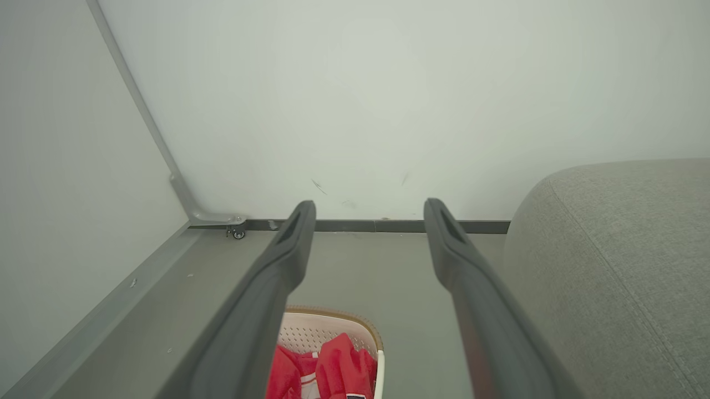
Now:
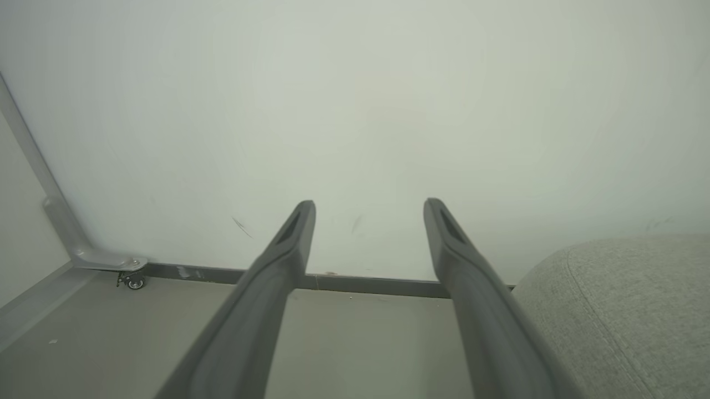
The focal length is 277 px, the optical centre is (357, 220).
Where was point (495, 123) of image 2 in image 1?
[512, 90]
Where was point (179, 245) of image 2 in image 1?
[270, 203]
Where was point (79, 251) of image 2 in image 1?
[195, 214]
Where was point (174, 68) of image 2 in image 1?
[273, 70]
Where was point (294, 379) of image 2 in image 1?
[368, 287]
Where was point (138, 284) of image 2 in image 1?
[241, 234]
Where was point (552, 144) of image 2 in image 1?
[556, 103]
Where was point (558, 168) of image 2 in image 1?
[562, 122]
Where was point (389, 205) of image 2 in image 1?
[431, 160]
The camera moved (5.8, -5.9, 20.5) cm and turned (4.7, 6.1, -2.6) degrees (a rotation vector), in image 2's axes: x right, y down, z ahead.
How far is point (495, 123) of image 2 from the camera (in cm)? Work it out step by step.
In image 1: (512, 90)
Lens distortion: small
Corrected for the turn = (512, 90) rotated by (-4.7, -6.1, 2.6) degrees = (476, 128)
Shift in x = 476 - 495 = -19 px
Pixels from centre = 476 - 357 = 119 px
Depth = (focal length * move right - pixels from centre * move ahead) / shift = (277 * 5.8 - 119 * 20.5) / (-19) = (1606.6 - 2439.5) / (-19) = -832.9 / (-19) = 43.8 cm
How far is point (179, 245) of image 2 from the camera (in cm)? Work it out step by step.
In image 1: (270, 203)
Lens distortion: small
Corrected for the turn = (270, 203) rotated by (-4.7, -6.1, 2.6) degrees = (237, 221)
Shift in x = 237 - 179 = 58 px
Pixels from centre = 237 - 357 = -120 px
Depth = (focal length * move right - pixels from centre * move ahead) / shift = (277 * 5.8 - (-120) * 20.5) / 58 = (1606.6 - (-2460)) / 58 = 4066.6 / 58 = 70.1 cm
